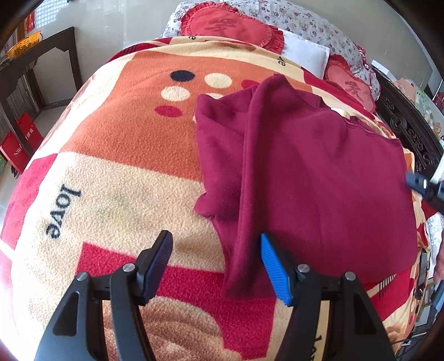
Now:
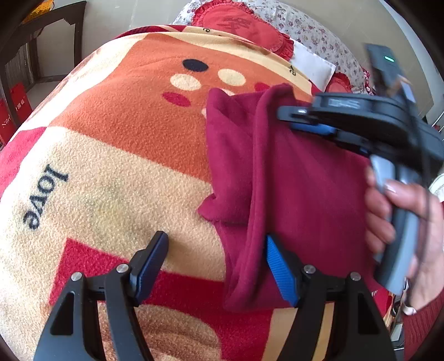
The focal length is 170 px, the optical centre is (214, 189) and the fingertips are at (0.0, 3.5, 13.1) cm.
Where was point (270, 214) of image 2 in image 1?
[261, 205]
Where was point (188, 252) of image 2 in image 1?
[189, 246]
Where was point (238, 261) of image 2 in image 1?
[233, 252]
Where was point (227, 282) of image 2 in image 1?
[226, 273]
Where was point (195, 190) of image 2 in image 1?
[191, 190]
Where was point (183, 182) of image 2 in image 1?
[179, 184]
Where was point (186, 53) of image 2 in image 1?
[173, 66]
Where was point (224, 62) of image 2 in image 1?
[210, 67]
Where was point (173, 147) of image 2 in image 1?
[167, 155]
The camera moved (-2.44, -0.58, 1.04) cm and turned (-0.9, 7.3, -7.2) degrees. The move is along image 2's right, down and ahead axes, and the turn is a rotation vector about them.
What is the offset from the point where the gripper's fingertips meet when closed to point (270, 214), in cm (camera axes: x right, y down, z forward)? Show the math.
Match in image 1: (261, 205)
Lens distortion: small
Corrected for the turn = (261, 205) rotated by (0.9, -7.3, 7.2) degrees = (236, 206)
Disparity in x = 236 − 270 = -34 px
Pixels from centre = 236 − 214 = 22 px
Depth = (focal length × move right − pixels from centre × move ahead) / disparity = (170 × (-2.44) − 22 × 1.04) / (-34) = (-414.8 − 22.88) / (-34) = -437.68 / (-34) = 12.9 cm
Right of the camera ≈ 4.4 cm
Down from the camera ≈ 1.9 cm
Offset = (right, down, depth) − fingertips = (4.4, 1.9, 12.9) − (0.0, 3.5, 13.1) = (4.4, -1.6, -0.2) cm
Would closing now pinch that exact spot? maybe
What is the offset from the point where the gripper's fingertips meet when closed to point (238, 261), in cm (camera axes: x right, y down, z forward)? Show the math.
Match in image 1: (233, 252)
Lens distortion: small
Corrected for the turn = (233, 252) rotated by (0.9, -7.3, 7.2) degrees = (203, 249)
Disparity in x = 203 − 238 = -35 px
Pixels from centre = 203 − 214 = -11 px
Depth = (focal length × move right − pixels from centre × move ahead) / disparity = (170 × (-2.44) − (-11) × 1.04) / (-35) = (-414.8 − (-11.44)) / (-35) = -403.36 / (-35) = 11.5 cm
Right of the camera ≈ 1.7 cm
Down from the camera ≈ 5.2 cm
Offset = (right, down, depth) − fingertips = (1.7, 5.2, 11.5) − (0.0, 3.5, 13.1) = (1.7, 1.7, -1.6) cm
Would closing now pinch that exact spot? maybe
